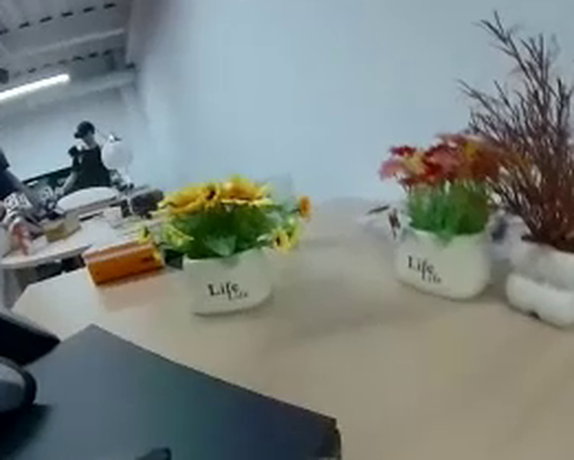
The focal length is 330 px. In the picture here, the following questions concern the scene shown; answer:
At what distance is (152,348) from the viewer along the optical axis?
14.19 inches

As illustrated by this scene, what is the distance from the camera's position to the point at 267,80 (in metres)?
1.387

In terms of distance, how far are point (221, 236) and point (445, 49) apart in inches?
25.60

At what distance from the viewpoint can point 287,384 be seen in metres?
0.278

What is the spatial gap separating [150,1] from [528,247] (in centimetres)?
357.1

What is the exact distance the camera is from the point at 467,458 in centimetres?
17.8

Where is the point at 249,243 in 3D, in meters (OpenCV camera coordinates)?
(-0.047, 0.016, 0.417)

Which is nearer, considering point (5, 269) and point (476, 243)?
point (476, 243)

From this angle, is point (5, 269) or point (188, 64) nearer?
point (5, 269)

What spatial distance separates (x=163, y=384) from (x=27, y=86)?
5676 mm

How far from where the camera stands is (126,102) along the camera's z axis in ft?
14.842

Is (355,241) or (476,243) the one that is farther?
(355,241)

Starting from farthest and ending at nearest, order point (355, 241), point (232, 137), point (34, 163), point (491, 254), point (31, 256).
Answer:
point (34, 163) > point (232, 137) > point (31, 256) > point (355, 241) > point (491, 254)

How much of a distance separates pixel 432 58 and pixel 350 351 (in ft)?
2.310

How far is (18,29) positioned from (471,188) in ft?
17.573

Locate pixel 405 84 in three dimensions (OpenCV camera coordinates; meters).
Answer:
(0.296, -0.363, 0.808)

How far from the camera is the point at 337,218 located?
33.32 inches

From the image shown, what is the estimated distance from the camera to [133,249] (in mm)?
633

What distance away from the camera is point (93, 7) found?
11.784 feet

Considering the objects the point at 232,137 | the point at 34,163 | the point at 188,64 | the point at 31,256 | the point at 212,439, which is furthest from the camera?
the point at 34,163

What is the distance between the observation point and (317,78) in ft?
3.623

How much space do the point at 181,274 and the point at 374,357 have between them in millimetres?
432

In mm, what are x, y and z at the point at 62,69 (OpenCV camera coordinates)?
(-3203, -2543, 4147)
